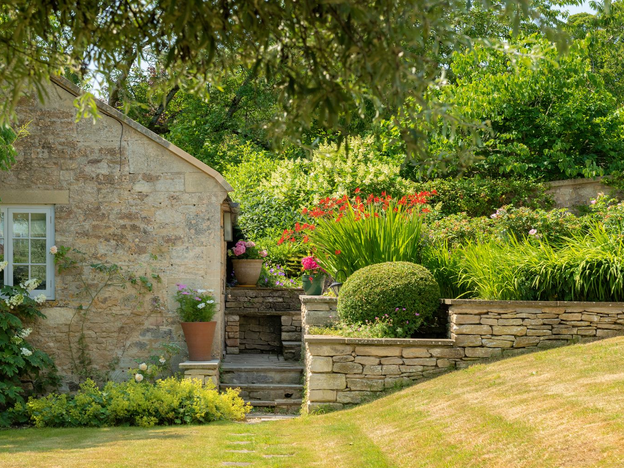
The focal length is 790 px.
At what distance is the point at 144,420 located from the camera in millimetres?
9149

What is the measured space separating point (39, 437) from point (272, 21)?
21.1 feet

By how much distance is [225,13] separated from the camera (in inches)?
130

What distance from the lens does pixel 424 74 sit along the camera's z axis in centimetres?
348

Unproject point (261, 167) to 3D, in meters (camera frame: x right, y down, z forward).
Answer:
(-1.04, -1.37, 16.18)

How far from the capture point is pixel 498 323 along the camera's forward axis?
958 centimetres

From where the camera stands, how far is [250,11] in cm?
320

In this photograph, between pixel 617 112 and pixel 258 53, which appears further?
pixel 617 112

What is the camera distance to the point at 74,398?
400 inches

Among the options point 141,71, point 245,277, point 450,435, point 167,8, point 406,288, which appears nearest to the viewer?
point 167,8

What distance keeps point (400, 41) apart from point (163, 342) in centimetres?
800

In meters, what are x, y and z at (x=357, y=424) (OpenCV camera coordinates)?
(0.47, 2.00, 8.32)

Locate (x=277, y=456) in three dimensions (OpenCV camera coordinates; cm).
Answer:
(-31, 201, 712)

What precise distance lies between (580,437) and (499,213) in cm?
603

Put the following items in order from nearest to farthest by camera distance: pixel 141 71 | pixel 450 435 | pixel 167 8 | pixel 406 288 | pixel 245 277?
pixel 167 8
pixel 141 71
pixel 450 435
pixel 406 288
pixel 245 277

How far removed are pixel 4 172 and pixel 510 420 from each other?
744 cm

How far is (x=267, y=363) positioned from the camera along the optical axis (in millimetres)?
11710

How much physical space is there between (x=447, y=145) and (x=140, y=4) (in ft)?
37.7

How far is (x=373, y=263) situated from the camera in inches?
428

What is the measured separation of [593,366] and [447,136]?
7.43 metres

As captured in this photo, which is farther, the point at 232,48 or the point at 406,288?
the point at 406,288

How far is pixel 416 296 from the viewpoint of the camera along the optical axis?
974 centimetres

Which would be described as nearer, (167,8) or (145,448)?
(167,8)
